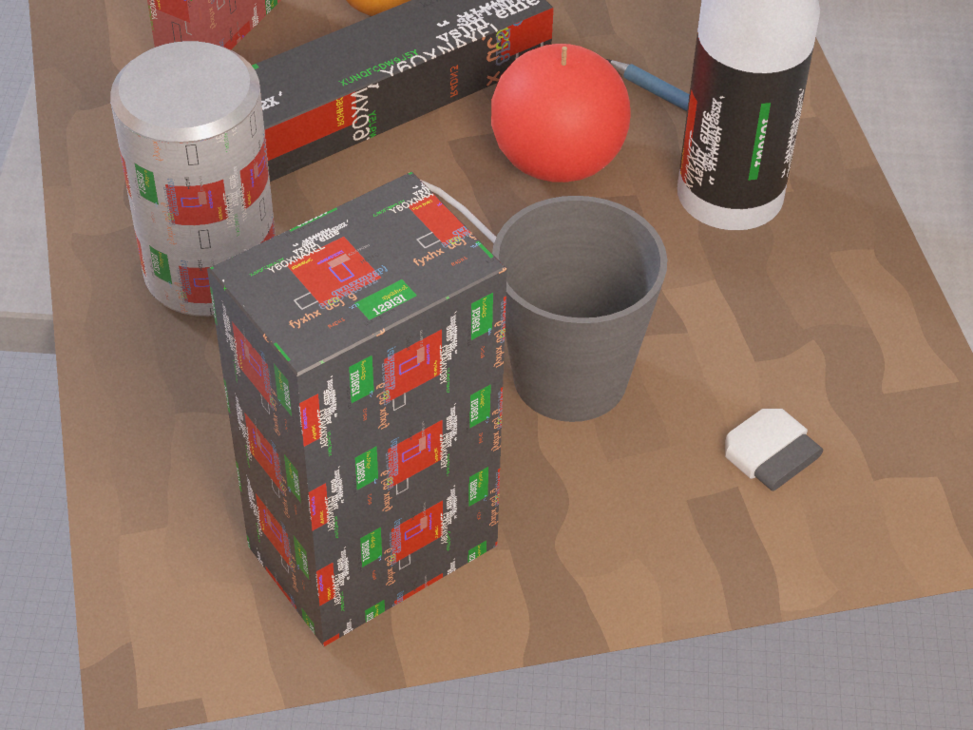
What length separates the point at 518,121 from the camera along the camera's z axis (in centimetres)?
91.1

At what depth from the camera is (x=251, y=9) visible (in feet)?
3.334

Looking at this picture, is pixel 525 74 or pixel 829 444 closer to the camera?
pixel 829 444

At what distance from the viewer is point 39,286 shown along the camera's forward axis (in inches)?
35.42

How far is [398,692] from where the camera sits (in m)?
1.534

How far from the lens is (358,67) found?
3.118 feet

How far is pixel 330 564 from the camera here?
72.9cm

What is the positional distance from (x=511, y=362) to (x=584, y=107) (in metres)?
0.144

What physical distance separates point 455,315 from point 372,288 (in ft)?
0.106

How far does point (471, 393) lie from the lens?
70.9 cm

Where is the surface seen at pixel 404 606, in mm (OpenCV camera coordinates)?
(-35, 103, 784)

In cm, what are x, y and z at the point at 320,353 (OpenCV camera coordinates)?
(-5.8, -0.4, 64.0)

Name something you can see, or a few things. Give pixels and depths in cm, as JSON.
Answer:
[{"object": "plug", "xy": [772, 448], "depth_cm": 82.9}, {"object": "can", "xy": [192, 165], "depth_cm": 80.7}]

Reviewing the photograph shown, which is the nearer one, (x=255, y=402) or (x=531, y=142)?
(x=255, y=402)

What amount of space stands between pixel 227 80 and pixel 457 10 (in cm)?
20.2

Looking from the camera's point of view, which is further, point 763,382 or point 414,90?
point 414,90

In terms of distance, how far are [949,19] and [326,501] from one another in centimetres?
53.4

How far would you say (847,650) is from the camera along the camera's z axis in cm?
156.7
